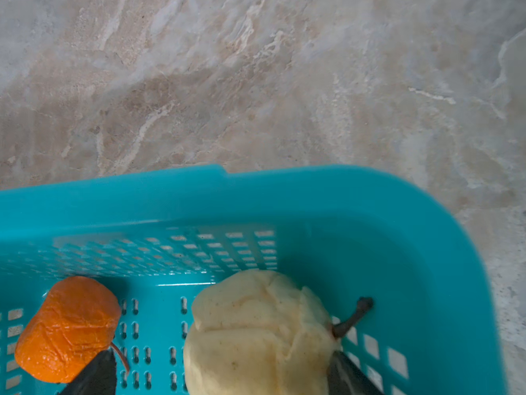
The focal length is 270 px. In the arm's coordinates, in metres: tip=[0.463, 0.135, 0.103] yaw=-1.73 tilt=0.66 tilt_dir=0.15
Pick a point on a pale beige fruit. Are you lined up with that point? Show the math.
Pale beige fruit: pixel (258, 354)
Where the gripper would land if lowered straight down: (227, 350)
Gap right in the image ≈ 0.012 m
Gap up in the image ≈ 0.000 m
Image right, in the arm's axes = (cos(yaw), sin(yaw)) = (cos(-1.73), sin(-1.73)) = (-0.159, -0.987)
Image up, in the arm's axes = (-sin(yaw), cos(yaw)) = (0.987, -0.159)
Move = gap right × image right + gap up × image up = 0.012 × (-0.159, -0.987) + 0.000 × (0.987, -0.159) = (-0.002, -0.012) m
New position = tip + move = (0.463, 0.135) + (-0.002, -0.012) = (0.461, 0.123) m
Distance to move = √((-0.002)² + (-0.012)²) = 0.012 m
Lined up (within 0.02 m)? 0.012 < 0.02, so yes
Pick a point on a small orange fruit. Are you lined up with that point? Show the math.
Small orange fruit: pixel (67, 329)
Where the gripper would land if lowered straight down: (227, 350)
Gap right in the image ≈ -0.094 m
Gap up in the image ≈ -0.002 m
Image right, in the arm's axes = (cos(yaw), sin(yaw)) = (cos(-1.73), sin(-1.73)) = (-0.159, -0.987)
Image up, in the arm's axes = (-sin(yaw), cos(yaw)) = (0.987, -0.159)
Move = gap right × image right + gap up × image up = -0.094 × (-0.159, -0.987) + (-0.002) × (0.987, -0.159) = (0.013, 0.093) m
New position = tip + move = (0.463, 0.135) + (0.013, 0.093) = (0.476, 0.228) m
Distance to move = √(0.013² + 0.093²) = 0.094 m
Lined up (within 0.02 m)? 0.094 ≥ 0.02, so no
